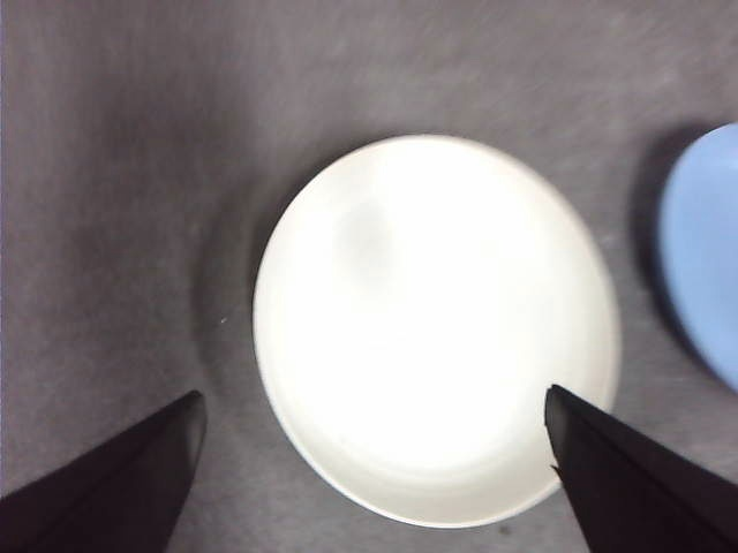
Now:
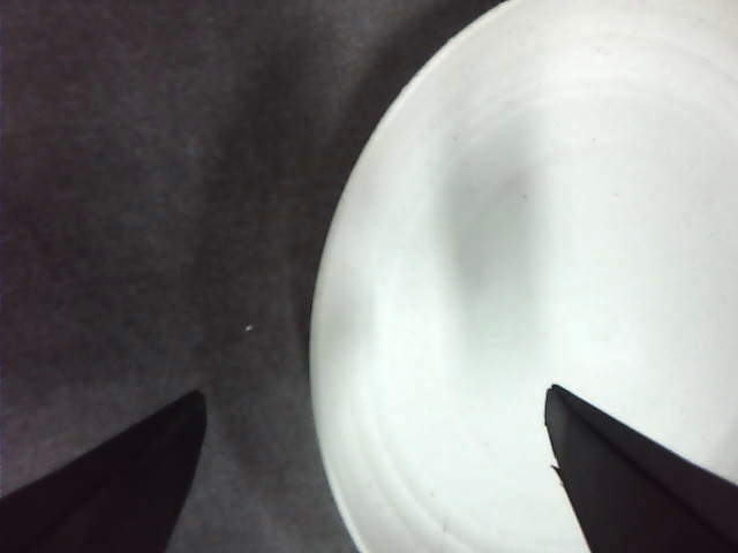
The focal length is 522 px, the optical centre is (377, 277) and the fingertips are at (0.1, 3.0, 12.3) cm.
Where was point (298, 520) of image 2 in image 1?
[251, 434]
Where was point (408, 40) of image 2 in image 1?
[309, 170]
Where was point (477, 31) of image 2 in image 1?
[348, 161]
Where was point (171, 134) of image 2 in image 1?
[184, 222]
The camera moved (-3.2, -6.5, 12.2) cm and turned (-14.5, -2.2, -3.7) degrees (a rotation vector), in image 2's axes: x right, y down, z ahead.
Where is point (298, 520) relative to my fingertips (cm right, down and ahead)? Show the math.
In image 1: (251, 434)
Lens distortion: small
Without the rotation = (251, 434) rotated by (14.5, 2.2, 3.7) degrees = (271, 289)
Disparity in y = 289 − 520 = -231 px
Pixels from centre = 289 − 277 = 12 px
Depth = (focal length × move down − pixels from centre × move ahead) ÷ disparity = (522 × (-6.5) − 12 × 12.2) ÷ (-231) = (-3393 − 146.4) ÷ (-231) = -3539.4 ÷ (-231) = 15.3 cm
Right of the camera = (x − centre x) × depth ÷ focal length = (298 − 377) × 15.3 ÷ 522 = -2.3 cm
Down from the camera = (y − centre y) × depth ÷ focal length = (520 − 277) × 15.3 ÷ 522 = 7.1 cm
From the fingertips = (right, down, depth) − fingertips = (-2.3, 7.1, 15.3) − (0.1, 3.0, 12.3) = (-2.4, 4.1, 3.0) cm
Would closing now pinch that exact spot? no
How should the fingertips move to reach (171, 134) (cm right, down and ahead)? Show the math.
In image 1: (184, 222)
Lens distortion: small
Without the rotation = (184, 222) rotated by (14.5, 2.2, 3.7) degrees = (204, 71)
Disparity in y = 71 − 134 = -63 px
Pixels from centre = 71 − 277 = -206 px
Depth = (focal length × move down − pixels from centre × move ahead) ÷ disparity = (522 × (-6.5) − (-206) × 12.2) ÷ (-63) = (-3393 − (-2513.2)) ÷ (-63) = -879.8 ÷ (-63) = 14.0 cm
Right of the camera = (x − centre x) × depth ÷ focal length = (171 − 377) × 14.0 ÷ 522 = -5.5 cm
Down from the camera = (y − centre y) × depth ÷ focal length = (134 − 277) × 14.0 ÷ 522 = -3.8 cm
From the fingertips = (right, down, depth) − fingertips = (-5.5, -3.8, 14.0) − (0.1, 3.0, 12.3) = (-5.6, -6.8, 1.7) cm
Would closing now pinch that exact spot? no
